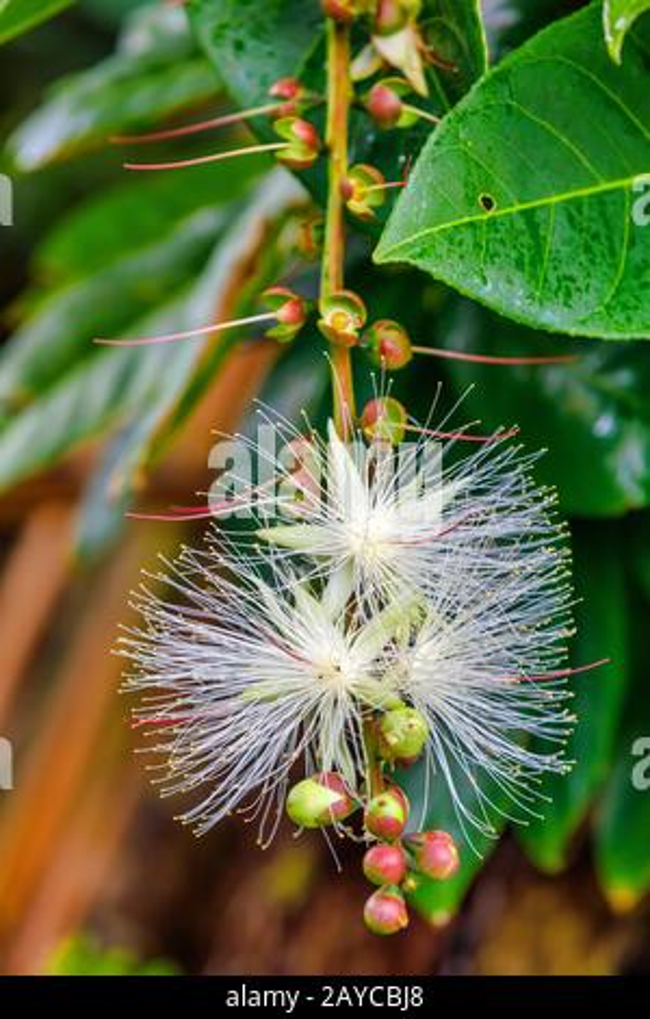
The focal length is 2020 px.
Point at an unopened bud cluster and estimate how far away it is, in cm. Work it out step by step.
Pixel: (382, 820)
Edge pixels: (373, 718), (401, 929)
Size in the image = √((401 − 373)² + (929 − 718)²) = 213 px
Real size ≈ 4.1 cm
Distance = focal length × real size ÷ size in the image = 2020 × 4.1 ÷ 213 = 38.9 cm
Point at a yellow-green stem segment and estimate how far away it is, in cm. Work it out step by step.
Pixel: (339, 213)
Edge pixels: (330, 18), (343, 434)
Size in the image = √((343 − 330)² + (434 − 18)²) = 416 px
Real size ≈ 8.8 cm
Distance = focal length × real size ÷ size in the image = 2020 × 8.8 ÷ 416 = 42.7 cm
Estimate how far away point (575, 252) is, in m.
0.41
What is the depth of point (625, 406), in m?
0.56
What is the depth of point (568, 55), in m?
0.42
